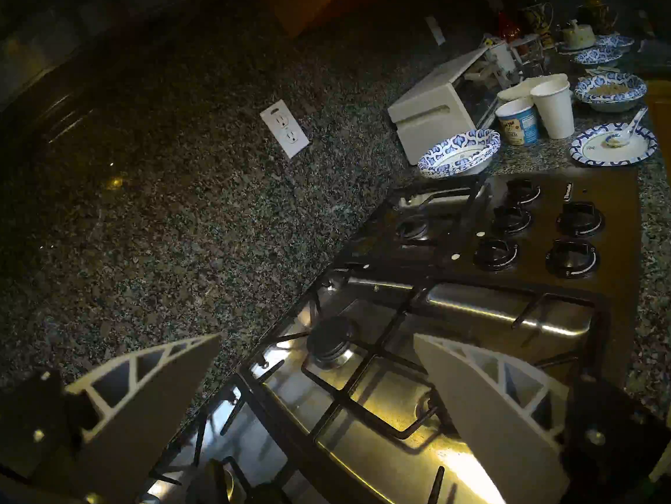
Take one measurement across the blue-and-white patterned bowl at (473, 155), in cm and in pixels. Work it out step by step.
True size ≈ 17.6 cm
Edges: (420, 158), (499, 148)
Apparent size = √((499 - 420)² + (158 - 148)²) = 80 px
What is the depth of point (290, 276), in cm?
63.9
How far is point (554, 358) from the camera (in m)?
0.247
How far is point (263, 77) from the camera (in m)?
0.566
